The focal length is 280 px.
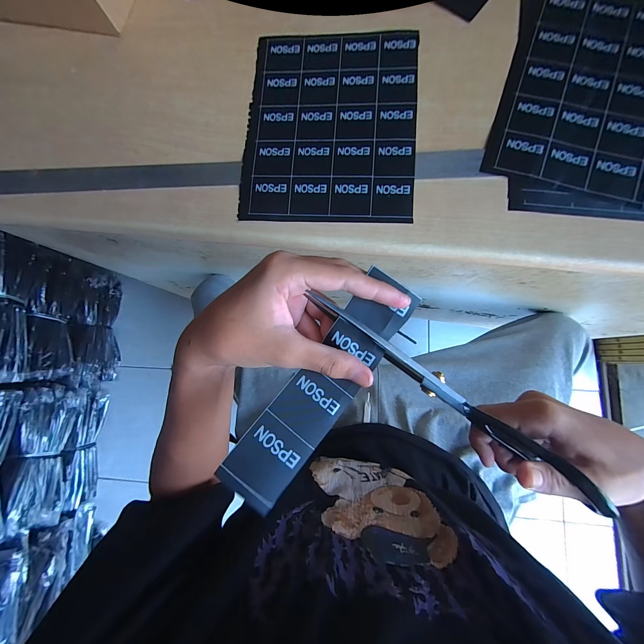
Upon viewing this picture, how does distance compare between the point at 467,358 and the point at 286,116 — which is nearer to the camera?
the point at 286,116

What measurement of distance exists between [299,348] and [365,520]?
0.625 feet

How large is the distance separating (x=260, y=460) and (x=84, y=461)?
46.66 inches

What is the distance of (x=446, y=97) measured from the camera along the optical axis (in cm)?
28.2

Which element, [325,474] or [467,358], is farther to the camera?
[467,358]

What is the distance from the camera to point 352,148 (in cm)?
28.2

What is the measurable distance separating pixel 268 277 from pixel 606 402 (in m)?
1.23

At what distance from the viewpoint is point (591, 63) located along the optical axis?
271 mm

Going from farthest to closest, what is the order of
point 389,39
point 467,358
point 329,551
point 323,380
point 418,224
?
point 467,358, point 389,39, point 418,224, point 329,551, point 323,380

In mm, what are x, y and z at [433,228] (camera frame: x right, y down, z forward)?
(104, -88, 266)

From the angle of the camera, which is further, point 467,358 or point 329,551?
point 467,358

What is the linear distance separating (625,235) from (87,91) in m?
0.56

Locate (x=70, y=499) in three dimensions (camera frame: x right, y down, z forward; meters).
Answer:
(-0.819, 0.577, 0.922)

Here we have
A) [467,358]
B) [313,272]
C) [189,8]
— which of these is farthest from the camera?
[467,358]

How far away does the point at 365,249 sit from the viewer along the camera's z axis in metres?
0.27

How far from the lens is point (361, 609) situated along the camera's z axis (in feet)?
0.57

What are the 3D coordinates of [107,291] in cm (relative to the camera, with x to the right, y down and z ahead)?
(-78.8, -11.3, 103.8)

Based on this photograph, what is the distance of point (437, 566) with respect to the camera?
0.22 m

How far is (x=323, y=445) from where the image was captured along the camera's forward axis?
35.9 cm

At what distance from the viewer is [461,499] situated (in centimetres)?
29.7

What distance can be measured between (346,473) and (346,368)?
0.20 meters

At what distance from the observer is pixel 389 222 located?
0.891ft

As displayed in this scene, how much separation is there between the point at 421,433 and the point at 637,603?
0.714 feet
